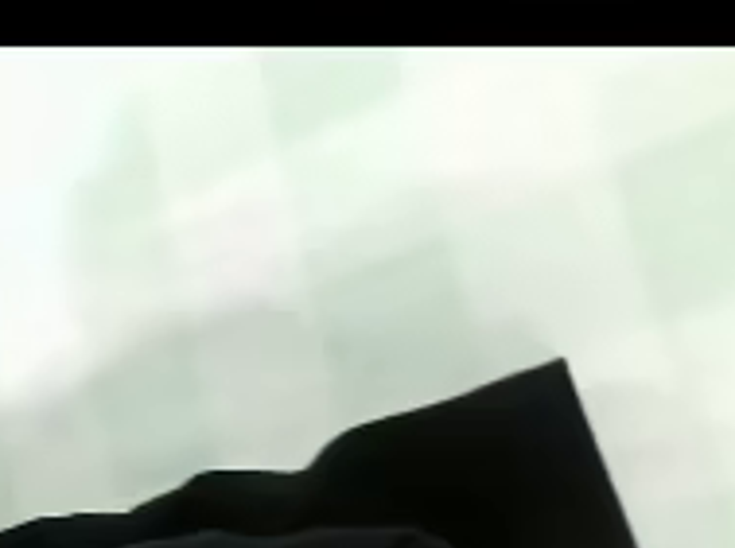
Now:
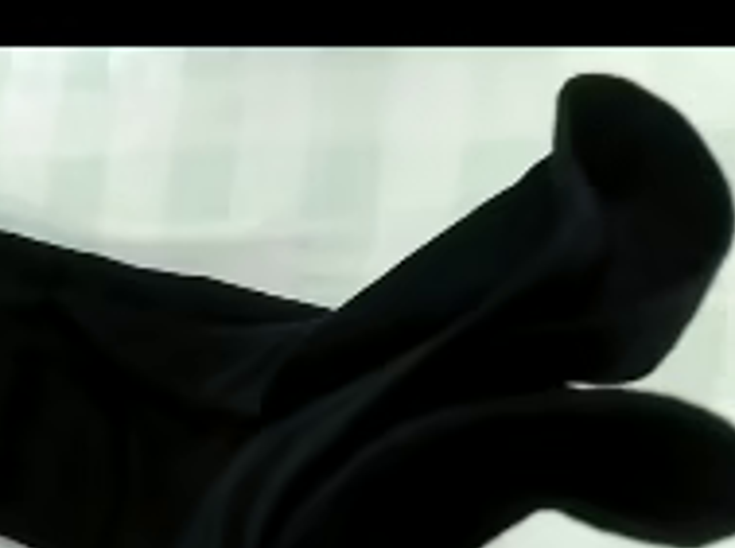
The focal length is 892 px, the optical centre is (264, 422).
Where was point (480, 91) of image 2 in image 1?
[90, 310]
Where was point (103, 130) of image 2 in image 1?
out of view
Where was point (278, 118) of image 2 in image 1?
out of view
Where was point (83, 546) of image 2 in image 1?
out of view
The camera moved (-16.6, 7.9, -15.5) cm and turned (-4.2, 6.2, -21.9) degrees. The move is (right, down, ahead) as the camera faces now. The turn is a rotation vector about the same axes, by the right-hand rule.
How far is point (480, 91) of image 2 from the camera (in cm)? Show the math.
In image 1: (90, 310)
Lens distortion: small
Corrected for the turn = (90, 310) rotated by (4.2, -6.2, 21.9) degrees = (56, 163)
Parallax in x = 56 - 480 = -424 px
Pixels from centre = 56 - 264 = -208 px
Depth = (focal length * move right - pixels from centre * move ahead) / parallax = (892 * (-16.6) - (-208) * (-15.5)) / (-424) = (-14807.2 - 3224) / (-424) = -18031.2 / (-424) = 42.5 cm
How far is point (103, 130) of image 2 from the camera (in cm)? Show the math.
In image 1: out of view, so can't triangulate
Depth by eye: about 50.5 cm
